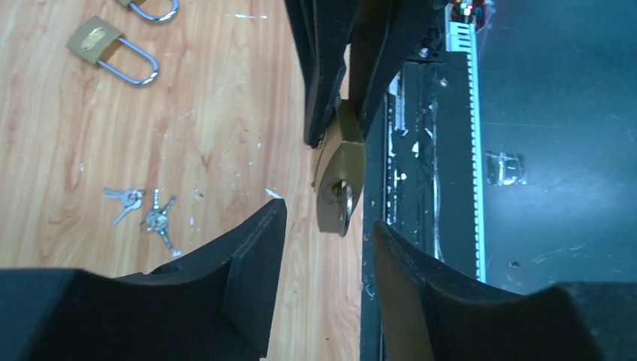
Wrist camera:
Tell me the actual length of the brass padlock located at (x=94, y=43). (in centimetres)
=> That's around 11.6 cm.
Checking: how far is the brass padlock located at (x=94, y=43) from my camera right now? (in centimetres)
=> Estimated at 41.1 cm.
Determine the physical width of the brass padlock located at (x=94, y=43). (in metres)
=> My estimate is 0.048 m.
